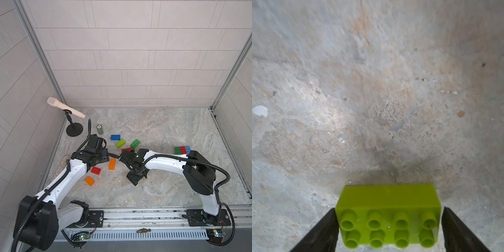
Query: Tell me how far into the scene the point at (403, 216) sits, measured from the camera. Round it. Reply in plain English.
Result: It's about 3 inches away.
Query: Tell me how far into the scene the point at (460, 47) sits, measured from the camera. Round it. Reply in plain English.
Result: It's about 3 inches away.
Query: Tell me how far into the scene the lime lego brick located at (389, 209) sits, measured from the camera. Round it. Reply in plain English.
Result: It's about 3 inches away.
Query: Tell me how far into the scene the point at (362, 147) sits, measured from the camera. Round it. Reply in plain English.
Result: It's about 4 inches away.
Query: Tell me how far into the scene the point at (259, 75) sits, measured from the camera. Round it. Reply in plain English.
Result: It's about 3 inches away.
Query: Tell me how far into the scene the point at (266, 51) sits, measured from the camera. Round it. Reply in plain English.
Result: It's about 3 inches away.
